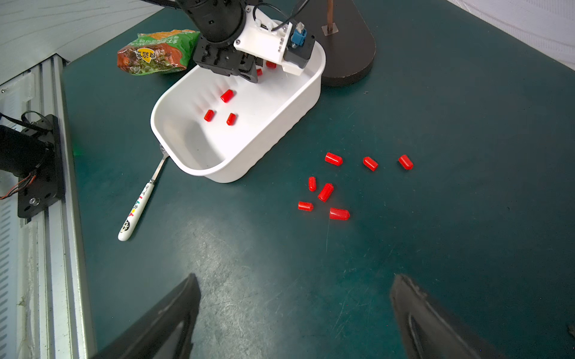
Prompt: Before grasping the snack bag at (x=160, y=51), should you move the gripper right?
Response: Nope.

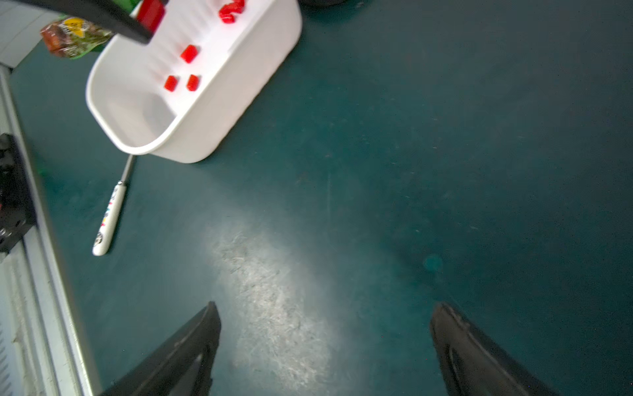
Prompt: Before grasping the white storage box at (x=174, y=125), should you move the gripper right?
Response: Nope.

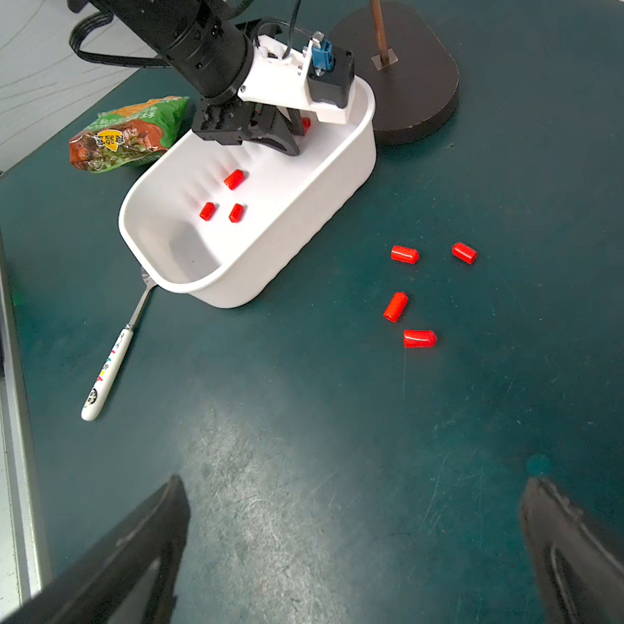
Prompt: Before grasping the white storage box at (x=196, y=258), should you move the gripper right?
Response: Nope.

